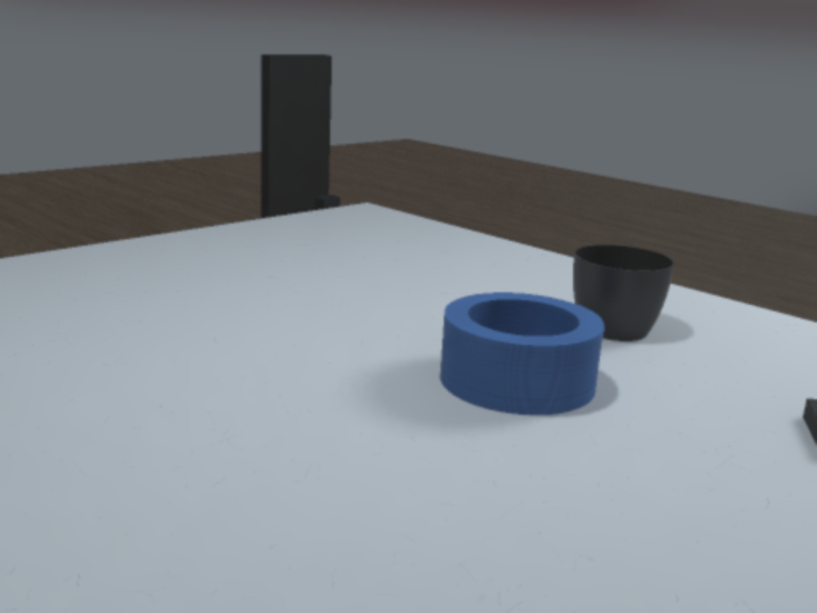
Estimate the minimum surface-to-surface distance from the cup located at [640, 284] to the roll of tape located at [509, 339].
6 cm
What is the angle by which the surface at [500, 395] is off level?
90°
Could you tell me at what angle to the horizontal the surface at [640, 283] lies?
88°
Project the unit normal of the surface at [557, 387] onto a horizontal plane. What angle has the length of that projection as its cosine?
0°
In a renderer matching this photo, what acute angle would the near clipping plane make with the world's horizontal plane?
71°
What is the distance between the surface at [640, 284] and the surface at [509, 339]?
17 cm
